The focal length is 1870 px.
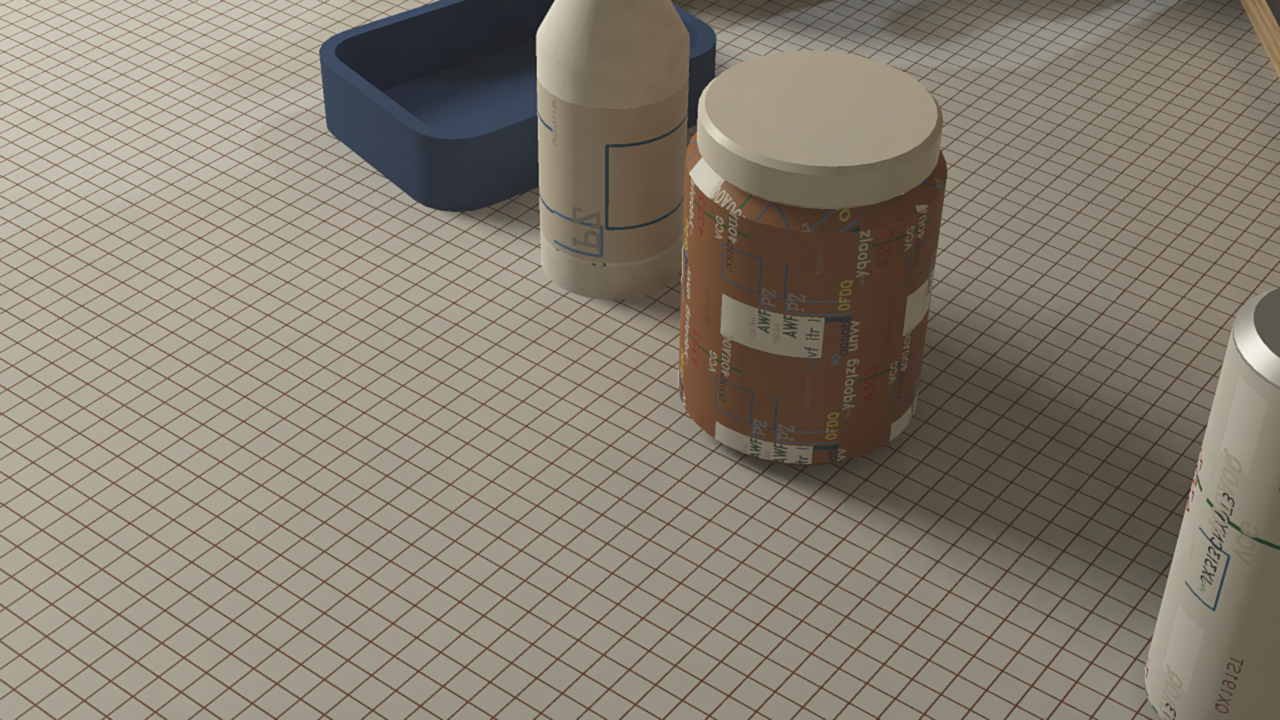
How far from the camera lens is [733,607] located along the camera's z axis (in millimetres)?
569

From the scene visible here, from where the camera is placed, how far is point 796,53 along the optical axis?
607 mm

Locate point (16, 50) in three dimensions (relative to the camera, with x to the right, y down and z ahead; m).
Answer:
(-0.282, -0.140, 0.845)

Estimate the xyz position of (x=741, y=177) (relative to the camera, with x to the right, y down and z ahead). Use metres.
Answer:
(0.031, -0.055, 0.563)

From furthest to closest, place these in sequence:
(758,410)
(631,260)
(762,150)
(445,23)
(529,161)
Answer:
(445,23), (529,161), (631,260), (758,410), (762,150)

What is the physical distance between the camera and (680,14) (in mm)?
809

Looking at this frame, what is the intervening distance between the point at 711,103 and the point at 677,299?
0.430 feet

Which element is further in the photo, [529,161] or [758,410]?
[529,161]

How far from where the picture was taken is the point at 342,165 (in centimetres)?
77.0

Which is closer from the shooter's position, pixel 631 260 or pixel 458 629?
pixel 458 629

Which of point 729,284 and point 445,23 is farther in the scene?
point 445,23

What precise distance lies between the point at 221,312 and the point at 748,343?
0.695 ft

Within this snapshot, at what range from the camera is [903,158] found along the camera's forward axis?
1.829 feet

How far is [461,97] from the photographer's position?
81.0 centimetres

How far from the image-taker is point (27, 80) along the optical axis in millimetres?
823

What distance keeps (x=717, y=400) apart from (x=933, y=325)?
113mm

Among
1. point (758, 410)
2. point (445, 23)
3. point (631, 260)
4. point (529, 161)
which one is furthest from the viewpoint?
point (445, 23)

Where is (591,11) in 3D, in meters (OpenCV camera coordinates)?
(-0.017, -0.119, 0.637)

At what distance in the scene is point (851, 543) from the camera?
1.945 feet

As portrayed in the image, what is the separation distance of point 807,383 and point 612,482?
0.241 ft

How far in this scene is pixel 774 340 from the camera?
1.923ft

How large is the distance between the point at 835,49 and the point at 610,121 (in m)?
0.237

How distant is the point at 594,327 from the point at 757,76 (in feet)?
0.427
